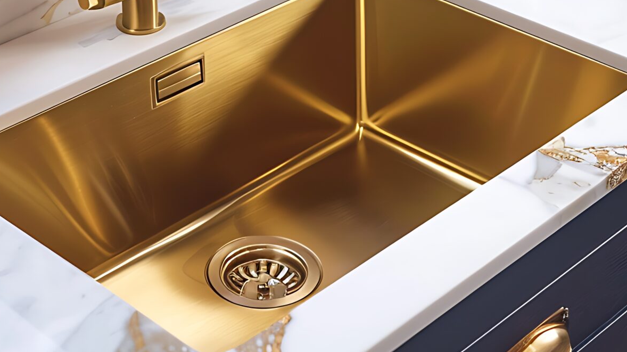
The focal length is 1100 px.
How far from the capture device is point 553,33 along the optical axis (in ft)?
3.78

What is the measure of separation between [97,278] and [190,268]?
0.10 m

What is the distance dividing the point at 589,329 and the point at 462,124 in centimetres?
37

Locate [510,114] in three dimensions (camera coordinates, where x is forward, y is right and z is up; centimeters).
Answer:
(126, 23, 7)

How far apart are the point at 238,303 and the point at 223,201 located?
19cm

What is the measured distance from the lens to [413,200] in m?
1.29

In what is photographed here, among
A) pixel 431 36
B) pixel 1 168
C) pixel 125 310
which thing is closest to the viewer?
pixel 125 310

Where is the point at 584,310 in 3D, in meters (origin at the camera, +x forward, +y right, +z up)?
(1.00, 0.25, -0.12)

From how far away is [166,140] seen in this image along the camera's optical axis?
3.97 ft

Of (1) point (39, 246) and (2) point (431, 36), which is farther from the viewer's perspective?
(2) point (431, 36)

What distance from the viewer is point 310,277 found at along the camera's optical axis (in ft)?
3.93

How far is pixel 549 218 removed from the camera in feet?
2.87

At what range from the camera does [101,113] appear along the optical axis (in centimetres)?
113

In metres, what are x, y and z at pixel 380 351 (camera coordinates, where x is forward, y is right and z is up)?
(0.76, 0.05, -0.12)

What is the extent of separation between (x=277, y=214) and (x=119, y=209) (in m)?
0.20

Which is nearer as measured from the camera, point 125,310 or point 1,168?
point 125,310

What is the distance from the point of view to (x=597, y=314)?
3.34 ft

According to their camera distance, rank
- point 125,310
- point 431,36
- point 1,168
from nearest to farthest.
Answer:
point 125,310
point 1,168
point 431,36

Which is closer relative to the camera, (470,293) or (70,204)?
(470,293)

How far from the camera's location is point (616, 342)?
1.06 m

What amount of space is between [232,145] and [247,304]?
0.23 m

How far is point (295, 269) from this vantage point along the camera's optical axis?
3.98 ft

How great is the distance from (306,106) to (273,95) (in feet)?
0.19
